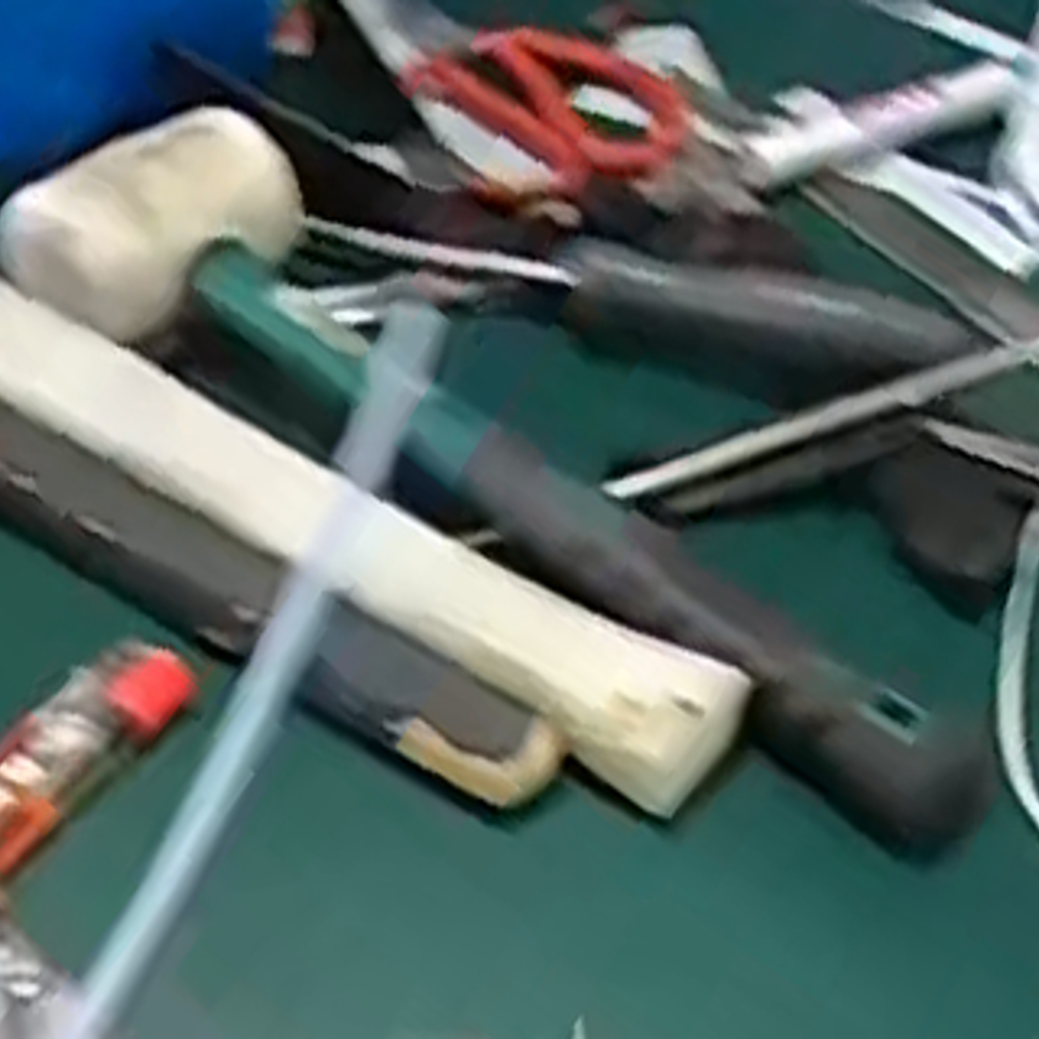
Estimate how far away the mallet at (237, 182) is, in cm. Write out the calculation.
Edges: (54, 168), (994, 772)
Physical size ≈ 27.0 cm
Size in the image = √((994 - 54)² + (772 - 168)²) = 1117 px
Focal length ≈ 1980 px
Distance = focal length · physical size / size in the image = 1980 · 27.0 / 1117 = 47.9 cm
